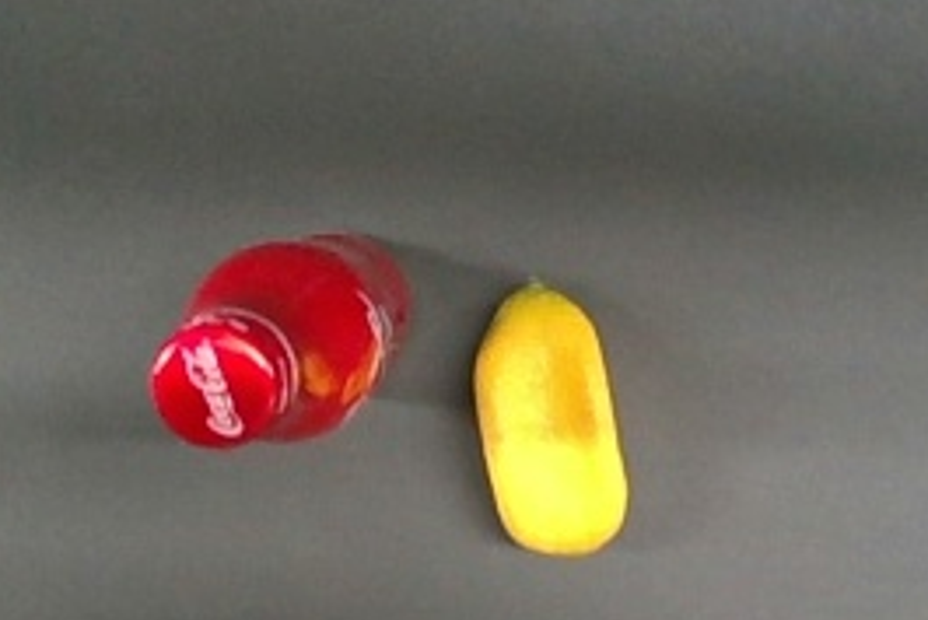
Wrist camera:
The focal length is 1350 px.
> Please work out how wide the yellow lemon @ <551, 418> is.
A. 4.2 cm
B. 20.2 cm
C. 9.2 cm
A. 4.2 cm
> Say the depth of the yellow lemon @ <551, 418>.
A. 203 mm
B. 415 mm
B. 415 mm
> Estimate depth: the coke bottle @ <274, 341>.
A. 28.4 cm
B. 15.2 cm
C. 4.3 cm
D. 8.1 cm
A. 28.4 cm
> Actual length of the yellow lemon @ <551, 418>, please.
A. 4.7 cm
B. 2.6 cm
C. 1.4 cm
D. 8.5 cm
D. 8.5 cm
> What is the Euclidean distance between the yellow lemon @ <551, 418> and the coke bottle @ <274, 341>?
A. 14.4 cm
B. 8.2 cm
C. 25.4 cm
A. 14.4 cm
